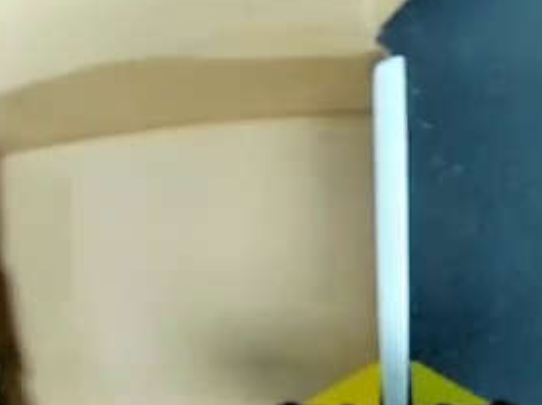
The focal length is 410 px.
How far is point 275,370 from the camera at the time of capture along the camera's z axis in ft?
0.390

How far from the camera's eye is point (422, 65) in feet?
0.330

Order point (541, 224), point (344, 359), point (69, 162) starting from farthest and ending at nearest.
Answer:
1. point (69, 162)
2. point (344, 359)
3. point (541, 224)

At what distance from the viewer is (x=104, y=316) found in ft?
0.427

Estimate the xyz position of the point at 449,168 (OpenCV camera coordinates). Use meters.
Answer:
(0.046, -0.009, 0.100)

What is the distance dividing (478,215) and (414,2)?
6.3 centimetres

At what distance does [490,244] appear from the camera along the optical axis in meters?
0.097

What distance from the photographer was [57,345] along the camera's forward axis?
0.135 metres

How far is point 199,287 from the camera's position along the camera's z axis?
0.408 feet

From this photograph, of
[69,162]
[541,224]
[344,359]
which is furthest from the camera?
[69,162]

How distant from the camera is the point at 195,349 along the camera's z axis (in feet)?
0.413

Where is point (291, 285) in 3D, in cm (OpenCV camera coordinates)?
(0.5, 2.4, 11.8)

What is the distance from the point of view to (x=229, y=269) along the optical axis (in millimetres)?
122

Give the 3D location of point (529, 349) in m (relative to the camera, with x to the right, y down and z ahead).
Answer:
(0.072, 0.044, 0.095)

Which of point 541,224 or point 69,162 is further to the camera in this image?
point 69,162

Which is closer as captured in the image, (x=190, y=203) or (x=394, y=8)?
(x=394, y=8)

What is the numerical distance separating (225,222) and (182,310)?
0.032 metres

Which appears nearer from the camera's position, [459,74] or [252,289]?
[459,74]

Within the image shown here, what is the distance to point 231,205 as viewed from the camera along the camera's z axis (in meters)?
0.121

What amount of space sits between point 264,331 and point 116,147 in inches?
2.98

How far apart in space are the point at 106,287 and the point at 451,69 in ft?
0.423
